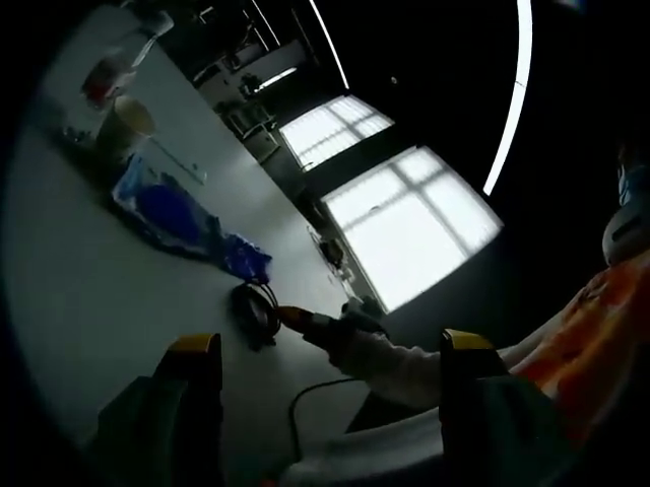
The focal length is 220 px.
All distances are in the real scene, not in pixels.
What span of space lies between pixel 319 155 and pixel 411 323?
109.07 inches

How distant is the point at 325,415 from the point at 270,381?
0.510 ft

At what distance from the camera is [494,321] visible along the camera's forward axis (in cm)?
162.9

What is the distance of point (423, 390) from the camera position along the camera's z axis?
0.277 metres

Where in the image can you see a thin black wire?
(291, 415)

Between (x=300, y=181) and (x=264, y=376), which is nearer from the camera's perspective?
(x=264, y=376)

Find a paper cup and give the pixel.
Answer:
(127,127)

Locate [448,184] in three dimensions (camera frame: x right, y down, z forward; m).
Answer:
(1.544, -0.760, 2.474)

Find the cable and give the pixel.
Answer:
[254,309]

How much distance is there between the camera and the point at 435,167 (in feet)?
8.645

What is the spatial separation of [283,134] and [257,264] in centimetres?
414.1

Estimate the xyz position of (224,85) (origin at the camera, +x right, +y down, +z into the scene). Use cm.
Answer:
(-143.8, -210.5, 206.7)

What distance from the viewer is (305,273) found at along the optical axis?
0.777 m

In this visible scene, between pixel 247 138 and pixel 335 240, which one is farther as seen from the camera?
pixel 247 138

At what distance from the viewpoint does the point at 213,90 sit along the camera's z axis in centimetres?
203.7

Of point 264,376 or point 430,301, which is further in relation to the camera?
point 430,301

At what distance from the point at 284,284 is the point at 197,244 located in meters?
0.300

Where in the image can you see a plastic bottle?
(107,76)

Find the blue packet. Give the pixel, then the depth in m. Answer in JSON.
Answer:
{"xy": [168, 213], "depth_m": 0.235}

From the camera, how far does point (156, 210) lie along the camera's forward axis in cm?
21.3

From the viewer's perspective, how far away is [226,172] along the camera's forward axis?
563mm

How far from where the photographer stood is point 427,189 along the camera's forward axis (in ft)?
8.331
